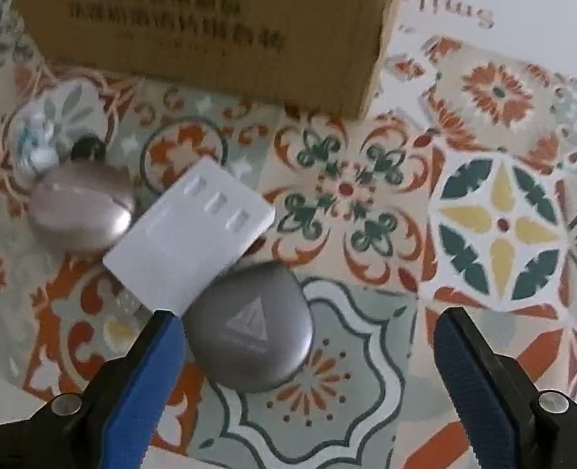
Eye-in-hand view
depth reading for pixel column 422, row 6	0.291 m
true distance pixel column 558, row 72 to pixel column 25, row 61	0.411 m
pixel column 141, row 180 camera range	0.231 m
